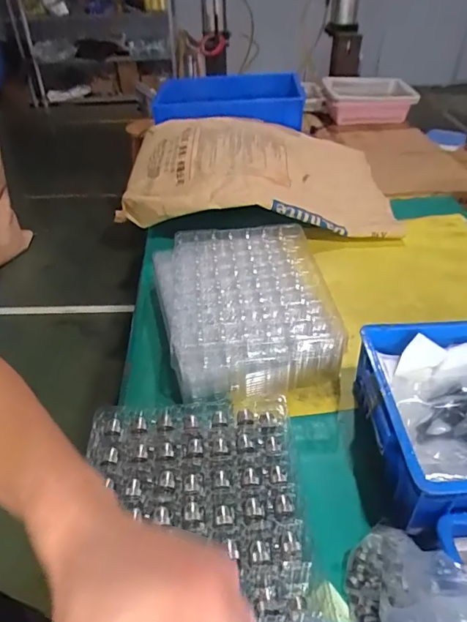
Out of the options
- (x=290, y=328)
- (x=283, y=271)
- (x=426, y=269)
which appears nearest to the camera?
(x=290, y=328)

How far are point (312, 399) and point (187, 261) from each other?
341 millimetres

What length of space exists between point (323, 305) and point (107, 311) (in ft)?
4.715

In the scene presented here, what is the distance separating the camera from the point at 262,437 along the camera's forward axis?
1.839 ft

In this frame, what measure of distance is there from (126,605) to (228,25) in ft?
7.123

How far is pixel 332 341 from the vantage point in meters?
0.641

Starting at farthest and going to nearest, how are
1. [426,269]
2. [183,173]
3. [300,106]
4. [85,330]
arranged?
[85,330] → [300,106] → [183,173] → [426,269]

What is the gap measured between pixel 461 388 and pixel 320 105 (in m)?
1.440

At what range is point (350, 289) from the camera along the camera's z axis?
0.927 m

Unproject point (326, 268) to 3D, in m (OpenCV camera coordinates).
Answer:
(0.205, -0.094, 0.960)

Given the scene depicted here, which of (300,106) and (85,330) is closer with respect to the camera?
(300,106)

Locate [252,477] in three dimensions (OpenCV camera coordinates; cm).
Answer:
(2.3, 19.8, 52.0)

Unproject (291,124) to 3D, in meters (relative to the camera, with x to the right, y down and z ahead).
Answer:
(0.178, -0.572, 1.337)

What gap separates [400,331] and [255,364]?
21.2 cm

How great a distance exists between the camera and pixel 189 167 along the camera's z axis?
3.493ft

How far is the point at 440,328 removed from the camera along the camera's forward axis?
2.035ft

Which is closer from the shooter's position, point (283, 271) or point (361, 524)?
point (361, 524)

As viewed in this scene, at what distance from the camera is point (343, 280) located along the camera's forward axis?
94.2 cm

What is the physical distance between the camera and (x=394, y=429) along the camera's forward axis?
0.495 m

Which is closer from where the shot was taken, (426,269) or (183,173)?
(426,269)

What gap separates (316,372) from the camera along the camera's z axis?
724mm

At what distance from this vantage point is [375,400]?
1.769 feet

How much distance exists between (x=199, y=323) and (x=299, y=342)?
156 mm
